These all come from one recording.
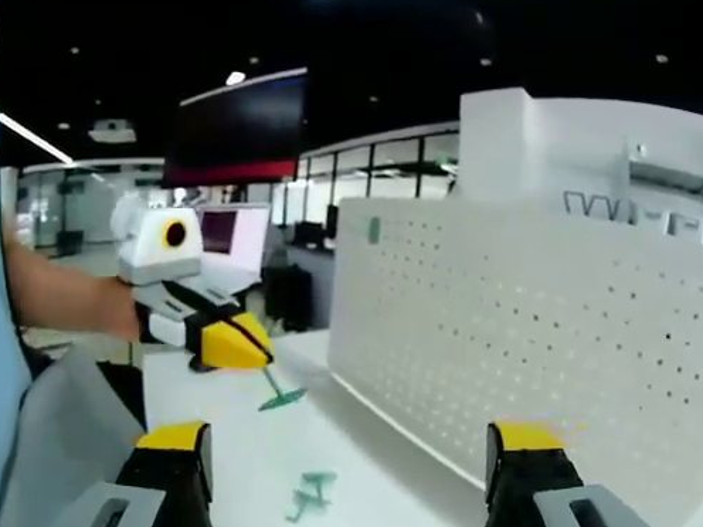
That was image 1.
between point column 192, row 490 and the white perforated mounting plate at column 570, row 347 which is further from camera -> The white perforated mounting plate at column 570, row 347.
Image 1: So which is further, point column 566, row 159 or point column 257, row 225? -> Point column 566, row 159.
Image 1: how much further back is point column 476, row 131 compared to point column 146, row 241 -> 238.5cm.
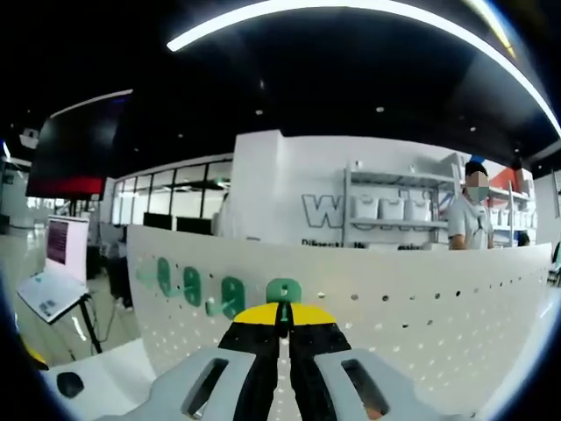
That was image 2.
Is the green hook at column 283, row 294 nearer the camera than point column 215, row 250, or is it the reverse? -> The green hook at column 283, row 294.
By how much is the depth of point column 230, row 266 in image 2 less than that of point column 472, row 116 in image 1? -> 244.9cm.
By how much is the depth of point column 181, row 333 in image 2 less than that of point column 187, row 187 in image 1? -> 72.0cm.
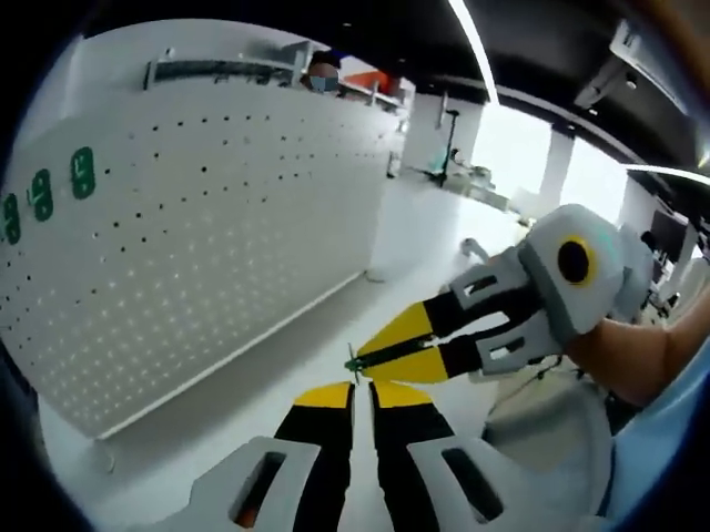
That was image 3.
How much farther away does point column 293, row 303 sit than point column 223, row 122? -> 23.1cm.
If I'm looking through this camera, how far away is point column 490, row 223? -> 117.3cm.
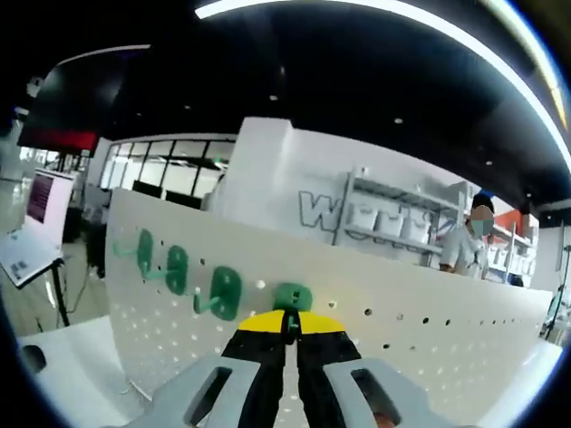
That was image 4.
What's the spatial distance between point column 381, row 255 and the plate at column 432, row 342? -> 257.4cm.
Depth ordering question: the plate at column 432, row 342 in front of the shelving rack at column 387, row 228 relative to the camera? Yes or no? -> Yes.
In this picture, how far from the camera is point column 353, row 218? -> 188.0cm.
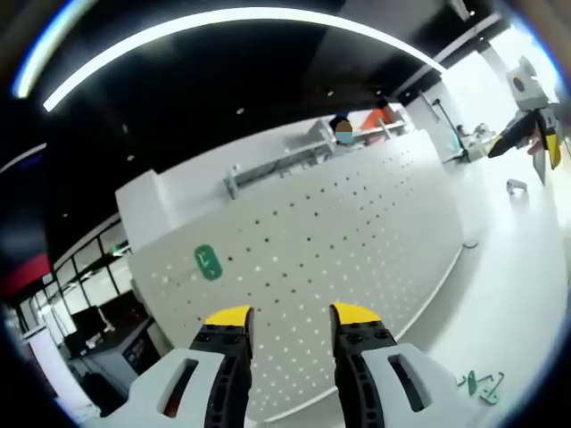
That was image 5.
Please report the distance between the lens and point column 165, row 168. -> 236.3cm.
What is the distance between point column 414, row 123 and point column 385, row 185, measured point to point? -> 557.4cm.
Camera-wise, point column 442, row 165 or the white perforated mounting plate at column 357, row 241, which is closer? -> The white perforated mounting plate at column 357, row 241.
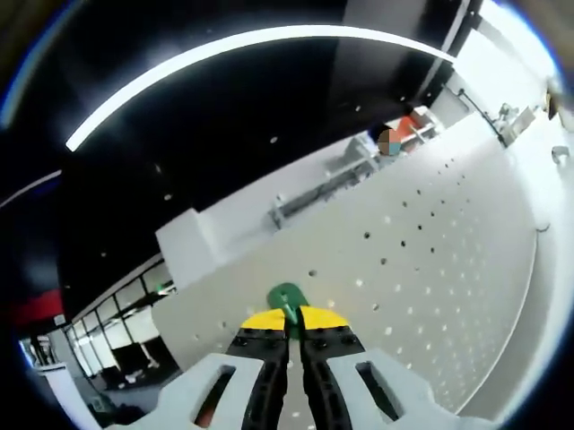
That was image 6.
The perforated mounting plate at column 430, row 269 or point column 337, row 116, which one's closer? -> The perforated mounting plate at column 430, row 269.
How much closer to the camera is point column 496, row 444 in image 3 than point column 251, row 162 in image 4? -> 235.1cm.
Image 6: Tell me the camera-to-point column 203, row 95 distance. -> 132.7cm.
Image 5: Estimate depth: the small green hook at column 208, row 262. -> 21.3cm.
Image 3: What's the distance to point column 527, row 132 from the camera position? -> 335.9cm.
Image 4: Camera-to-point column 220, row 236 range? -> 13.5cm.
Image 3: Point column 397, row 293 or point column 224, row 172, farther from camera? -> Point column 397, row 293.
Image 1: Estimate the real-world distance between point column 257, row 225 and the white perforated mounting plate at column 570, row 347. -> 89.9cm.
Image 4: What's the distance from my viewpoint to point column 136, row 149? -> 371.9cm.
